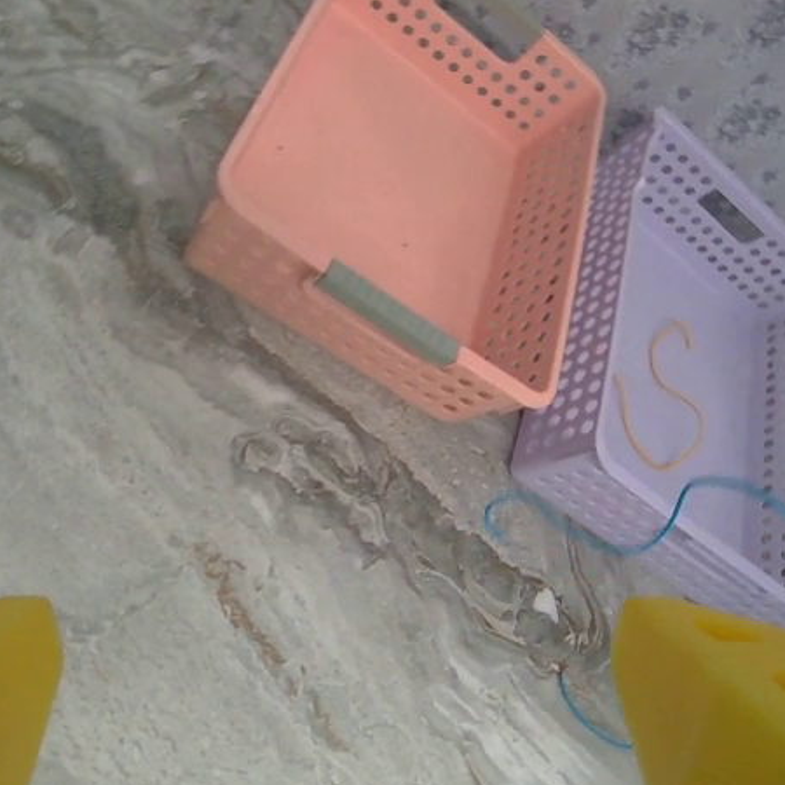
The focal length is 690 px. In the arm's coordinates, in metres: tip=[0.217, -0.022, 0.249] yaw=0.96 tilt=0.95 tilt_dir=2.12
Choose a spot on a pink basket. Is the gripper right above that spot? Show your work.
Pink basket: pixel (405, 150)
Going straight down, the gripper lands at: (55, 651)
Gap right in the picture ≈ 0.186 m
Gap up in the picture ≈ 0.335 m
Picture right, in the arm's axes = (cos(yaw), sin(yaw)) = (cos(0.96), sin(0.96)) = (0.574, 0.819)
Picture up, in the arm's axes = (-sin(yaw), cos(yaw)) = (-0.819, 0.574)
Move = gap right × picture right + gap up × picture up = 0.186 × (0.574, 0.819) + 0.335 × (-0.819, 0.574) = (-0.168, 0.345) m
New position = tip + move = (0.217, -0.022) + (-0.168, 0.345) = (0.049, 0.323) m
Length of the move = √((-0.168)² + 0.345²) = 0.384 m
Lined up (within 0.02 m)? 0.384 ≥ 0.02, so no
